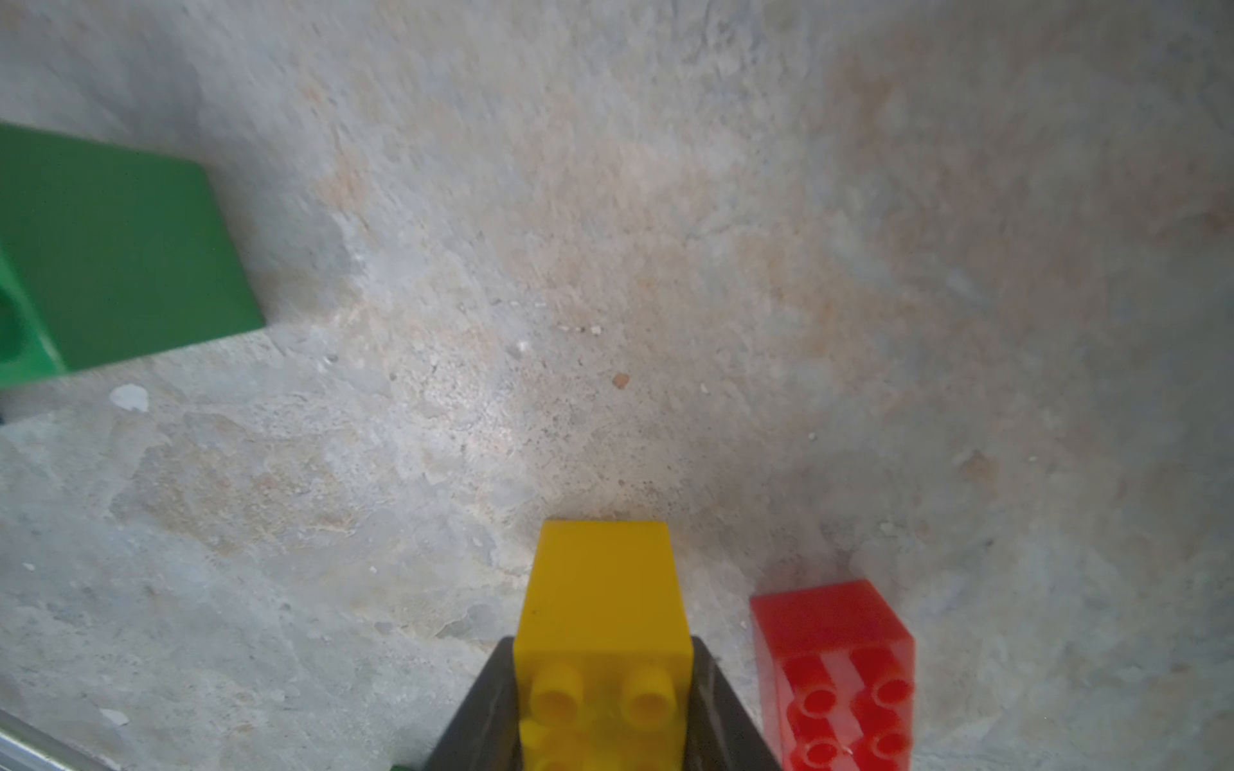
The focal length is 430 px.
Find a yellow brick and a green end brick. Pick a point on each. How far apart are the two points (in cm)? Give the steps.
Yellow brick: pixel (601, 640), depth ≈ 7.8 cm
Green end brick: pixel (122, 277), depth ≈ 7.3 cm
Difference in the image plane ≈ 10.1 cm
Depth difference = 7.8 − 7.3 = 0.5 cm
Straight-line distance = √(difference in the image plane² + depth difference²) = √(10.1² + 0.5²) = 10.1 cm
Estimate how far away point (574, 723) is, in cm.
7.8
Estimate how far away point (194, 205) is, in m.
0.086
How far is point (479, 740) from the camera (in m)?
0.066
